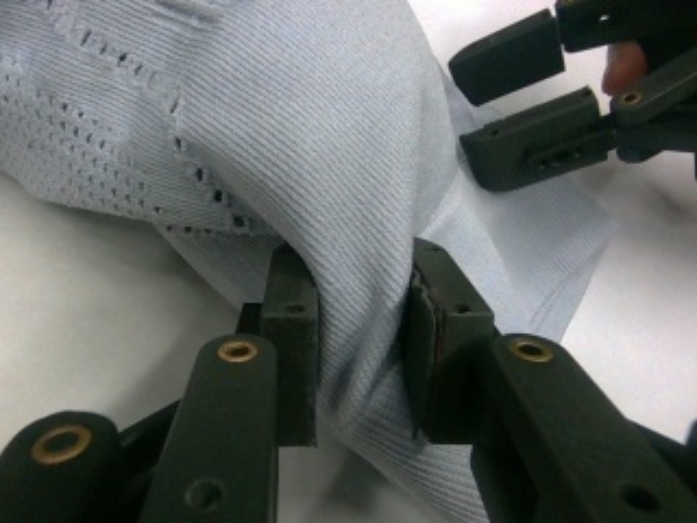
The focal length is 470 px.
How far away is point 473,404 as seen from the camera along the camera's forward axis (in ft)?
0.27

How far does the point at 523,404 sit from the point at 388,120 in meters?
0.06

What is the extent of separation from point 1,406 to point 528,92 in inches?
10.22

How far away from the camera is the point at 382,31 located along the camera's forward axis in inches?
3.78

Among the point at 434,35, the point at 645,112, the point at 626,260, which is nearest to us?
the point at 645,112

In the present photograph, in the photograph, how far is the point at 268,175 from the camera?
8.5 centimetres

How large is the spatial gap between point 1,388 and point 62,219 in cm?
5.3

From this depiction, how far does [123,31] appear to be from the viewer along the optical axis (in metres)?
0.09

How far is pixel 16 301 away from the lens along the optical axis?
0.398ft

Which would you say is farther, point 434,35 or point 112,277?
point 434,35

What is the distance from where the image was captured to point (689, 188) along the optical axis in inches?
9.87

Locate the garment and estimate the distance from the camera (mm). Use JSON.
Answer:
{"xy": [286, 131], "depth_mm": 84}

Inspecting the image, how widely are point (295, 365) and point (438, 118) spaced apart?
0.07m

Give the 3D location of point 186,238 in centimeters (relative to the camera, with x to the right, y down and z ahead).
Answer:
(-3.9, -0.5, 11.1)

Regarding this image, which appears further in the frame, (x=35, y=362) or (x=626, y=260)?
(x=626, y=260)

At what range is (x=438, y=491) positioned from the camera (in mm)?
91

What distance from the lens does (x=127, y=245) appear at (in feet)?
0.46

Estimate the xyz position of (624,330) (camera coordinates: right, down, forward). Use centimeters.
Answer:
(10.2, 2.6, 18.3)
